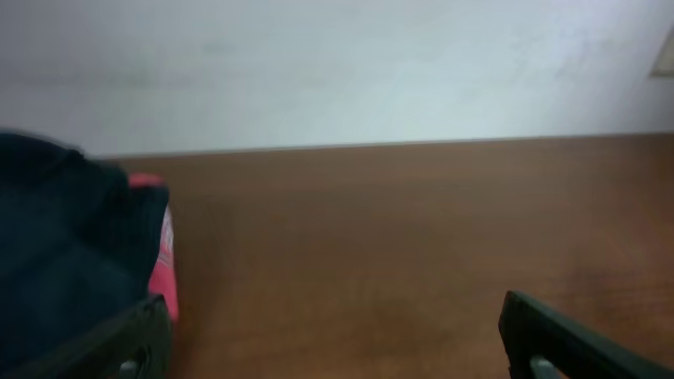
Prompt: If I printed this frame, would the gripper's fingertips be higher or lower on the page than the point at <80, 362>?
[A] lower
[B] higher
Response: B

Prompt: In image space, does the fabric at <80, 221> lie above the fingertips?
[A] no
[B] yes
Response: B

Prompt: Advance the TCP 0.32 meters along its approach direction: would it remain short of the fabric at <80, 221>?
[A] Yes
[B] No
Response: B

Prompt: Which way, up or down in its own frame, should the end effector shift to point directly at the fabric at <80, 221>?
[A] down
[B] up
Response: A

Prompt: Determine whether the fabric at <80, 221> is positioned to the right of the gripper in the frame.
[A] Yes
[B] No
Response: B

